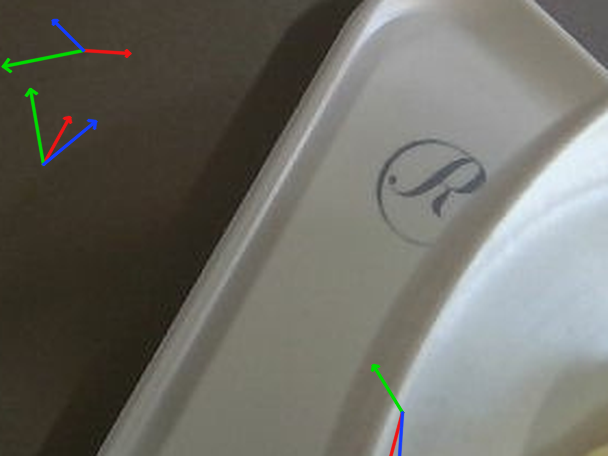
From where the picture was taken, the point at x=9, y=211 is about 19.8 centimetres away.
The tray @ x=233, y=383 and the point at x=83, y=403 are 3.3 centimetres apart.
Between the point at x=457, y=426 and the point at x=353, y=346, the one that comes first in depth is the point at x=457, y=426.
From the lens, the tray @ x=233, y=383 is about 22.0 centimetres away.
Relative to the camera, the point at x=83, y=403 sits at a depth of 20.5 centimetres.
